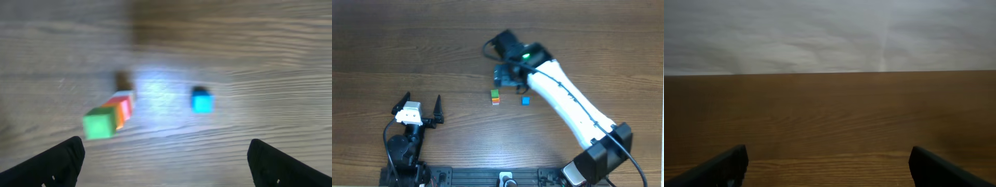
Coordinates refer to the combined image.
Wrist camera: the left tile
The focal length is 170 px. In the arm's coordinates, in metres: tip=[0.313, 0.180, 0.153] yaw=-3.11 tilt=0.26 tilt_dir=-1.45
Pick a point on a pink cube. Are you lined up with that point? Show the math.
Pink cube: at (126, 100)
Going straight down, the gripper lands at: (169, 89)
Gap right in the picture ≈ -0.055 m
Gap up in the picture ≈ -0.007 m
Picture right, in the arm's axes = (cos(yaw), sin(yaw)) = (cos(-3.11), sin(-3.11)) = (-1.000, -0.032)
Picture up, in the arm's axes = (-sin(yaw), cos(yaw)) = (0.032, -1.000)
Move = gap right × picture right + gap up × picture up = -0.055 × (-1.000, -0.032) + (-0.007) × (0.032, -1.000) = (0.055, 0.009) m
Goal = tip + move = (0.313, 0.180) + (0.055, 0.009) = (0.368, 0.189) m
Length of the move = √(0.055² + 0.009²) = 0.056 m
Lined up (within 0.02 m)? 0.056 ≥ 0.02, so no
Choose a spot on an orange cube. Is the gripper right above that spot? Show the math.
Orange cube: at (118, 113)
Going straight down, the gripper lands at: (169, 89)
Gap right in the picture ≈ -0.056 m
Gap up in the picture ≈ -0.014 m
Picture right, in the arm's axes = (cos(yaw), sin(yaw)) = (cos(-3.11), sin(-3.11)) = (-1.000, -0.032)
Picture up, in the arm's axes = (-sin(yaw), cos(yaw)) = (0.032, -1.000)
Move = gap right × picture right + gap up × picture up = -0.056 × (-1.000, -0.032) + (-0.014) × (0.032, -1.000) = (0.056, 0.016) m
Goal = tip + move = (0.313, 0.180) + (0.056, 0.016) = (0.369, 0.196) m
Length of the move = √(0.056² + 0.016²) = 0.058 m
Lined up (within 0.02 m)? 0.058 ≥ 0.02, so no
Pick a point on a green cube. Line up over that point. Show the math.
Green cube: at (98, 124)
Going straight down, the gripper lands at: (169, 89)
Gap right in the picture ≈ -0.068 m
Gap up in the picture ≈ -0.016 m
Picture right, in the arm's axes = (cos(yaw), sin(yaw)) = (cos(-3.11), sin(-3.11)) = (-1.000, -0.032)
Picture up, in the arm's axes = (-sin(yaw), cos(yaw)) = (0.032, -1.000)
Move = gap right × picture right + gap up × picture up = -0.068 × (-1.000, -0.032) + (-0.016) × (0.032, -1.000) = (0.067, 0.018) m
Goal = tip + move = (0.313, 0.180) + (0.067, 0.018) = (0.380, 0.198) m
Length of the move = √(0.067² + 0.018²) = 0.069 m
Lined up before moving (within 0.02 m)? 0.069 ≥ 0.02, so no
